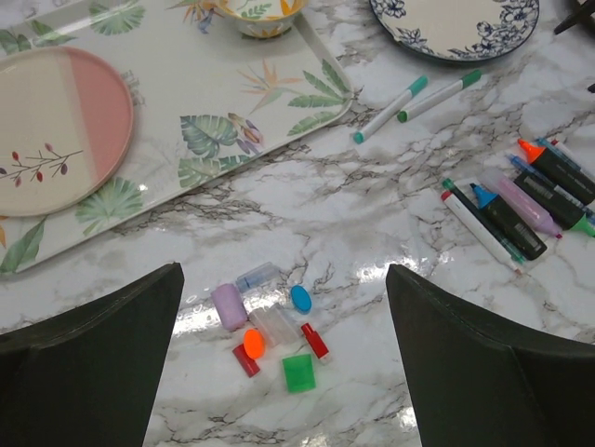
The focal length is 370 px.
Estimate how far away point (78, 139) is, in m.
0.399
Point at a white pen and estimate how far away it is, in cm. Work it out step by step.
Pixel: (451, 200)
Edge pixels: (443, 193), (519, 274)
Size in the image = √((519 − 443)² + (274 − 193)²) = 111 px
Real size ≈ 11.2 cm
Depth = focal length × real size ÷ size in the image = 370 × 11.2 ÷ 111 = 37.3 cm
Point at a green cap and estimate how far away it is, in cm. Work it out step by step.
Pixel: (298, 368)
Edge pixels: (286, 376), (312, 371)
Size in the image = √((312 − 286)² + (376 − 371)²) = 26 px
Real size ≈ 2.5 cm
Depth = focal length × real size ÷ size in the image = 370 × 2.5 ÷ 26 = 35.6 cm
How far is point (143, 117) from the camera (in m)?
0.417
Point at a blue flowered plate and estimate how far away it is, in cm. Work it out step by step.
Pixel: (447, 30)
Edge pixels: (389, 31), (532, 31)
Size in the image = 532 − 389 = 143 px
Real size ≈ 17.4 cm
Depth = focal length × real size ÷ size in the image = 370 × 17.4 ÷ 143 = 45.0 cm
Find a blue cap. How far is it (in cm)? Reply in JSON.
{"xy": [484, 196], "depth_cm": 38.5}
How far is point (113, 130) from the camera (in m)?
0.401
